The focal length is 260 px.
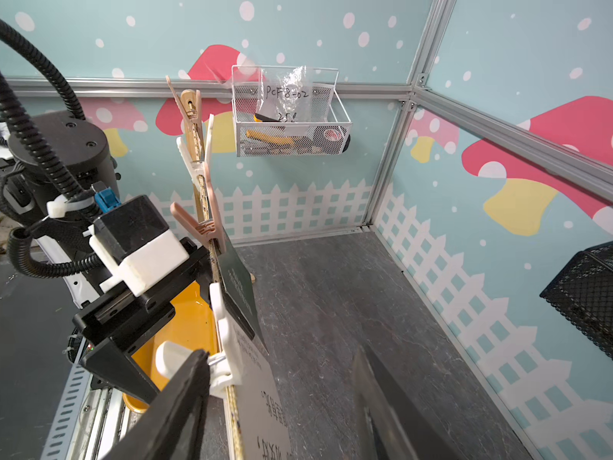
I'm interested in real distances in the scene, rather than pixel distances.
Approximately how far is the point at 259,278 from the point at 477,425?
53.7 cm

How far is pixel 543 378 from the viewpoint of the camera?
0.544 m

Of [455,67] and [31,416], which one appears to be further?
[455,67]

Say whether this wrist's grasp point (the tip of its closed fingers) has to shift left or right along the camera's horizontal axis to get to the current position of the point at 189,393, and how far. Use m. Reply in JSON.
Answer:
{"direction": "left", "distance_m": 0.024}

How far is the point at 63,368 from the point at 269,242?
55.6 cm

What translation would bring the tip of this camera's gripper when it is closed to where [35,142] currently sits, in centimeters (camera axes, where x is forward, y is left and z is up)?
(2.0, 12.9, 9.0)

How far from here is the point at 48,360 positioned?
47.1cm

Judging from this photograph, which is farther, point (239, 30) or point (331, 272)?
point (331, 272)

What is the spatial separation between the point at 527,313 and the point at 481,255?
0.418 ft

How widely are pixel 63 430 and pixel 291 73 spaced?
76.5cm

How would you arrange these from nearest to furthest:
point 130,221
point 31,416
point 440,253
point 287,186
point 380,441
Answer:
point 380,441 → point 130,221 → point 31,416 → point 440,253 → point 287,186

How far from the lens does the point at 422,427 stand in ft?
0.214

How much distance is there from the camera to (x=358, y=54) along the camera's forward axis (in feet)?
2.097

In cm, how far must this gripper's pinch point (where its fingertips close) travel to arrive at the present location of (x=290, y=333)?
54.8

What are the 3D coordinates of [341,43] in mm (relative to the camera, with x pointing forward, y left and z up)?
(611, -78, 410)

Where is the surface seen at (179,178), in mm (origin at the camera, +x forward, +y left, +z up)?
(672, 355, 132)

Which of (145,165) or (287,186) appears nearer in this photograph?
(145,165)

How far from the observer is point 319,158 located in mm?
787

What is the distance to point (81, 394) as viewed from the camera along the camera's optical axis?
0.446 metres

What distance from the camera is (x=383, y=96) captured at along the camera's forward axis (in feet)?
2.316

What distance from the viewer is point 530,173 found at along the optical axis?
1.724 feet

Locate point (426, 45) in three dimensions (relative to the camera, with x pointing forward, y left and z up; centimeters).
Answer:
(66.3, -29.2, 42.6)

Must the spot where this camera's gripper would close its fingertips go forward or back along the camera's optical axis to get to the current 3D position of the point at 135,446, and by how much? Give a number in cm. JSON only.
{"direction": "back", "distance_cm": 4.2}

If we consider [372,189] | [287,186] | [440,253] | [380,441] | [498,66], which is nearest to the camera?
[380,441]

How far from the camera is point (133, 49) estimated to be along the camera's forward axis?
0.478 m

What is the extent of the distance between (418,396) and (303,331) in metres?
0.260

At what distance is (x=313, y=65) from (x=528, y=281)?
2.032ft
